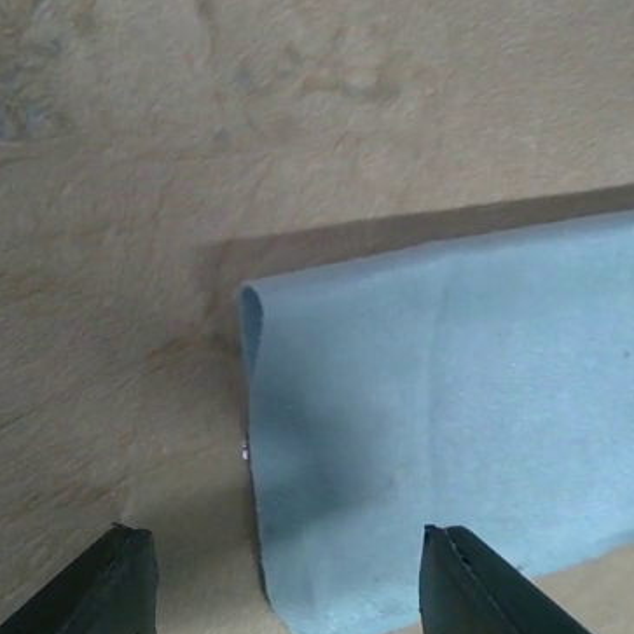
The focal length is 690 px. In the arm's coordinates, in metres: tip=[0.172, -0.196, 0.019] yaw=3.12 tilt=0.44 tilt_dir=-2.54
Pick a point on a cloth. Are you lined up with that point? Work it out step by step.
Cloth: at (542, 392)
Spot straight below the gripper: (265, 530)
Offset right in the picture ≈ 0.050 m
Offset up in the picture ≈ 0.016 m
Picture right, in the arm's axes = (cos(yaw), sin(yaw)) = (cos(3.12), sin(3.12)) = (-1.000, 0.022)
Picture up, in the arm's axes = (-sin(yaw), cos(yaw)) = (-0.022, -1.000)
Move = offset right · picture right + offset up · picture up = 0.050 · (-1.000, 0.022) + 0.016 · (-0.022, -1.000) = (-0.050, -0.015) m
Goal = tip + move = (0.172, -0.196) + (-0.050, -0.015) = (0.122, -0.211) m
Length of the move = √((-0.050)² + (-0.015)²) = 0.052 m
Lined up (within 0.02 m)? 0.052 ≥ 0.02, so no
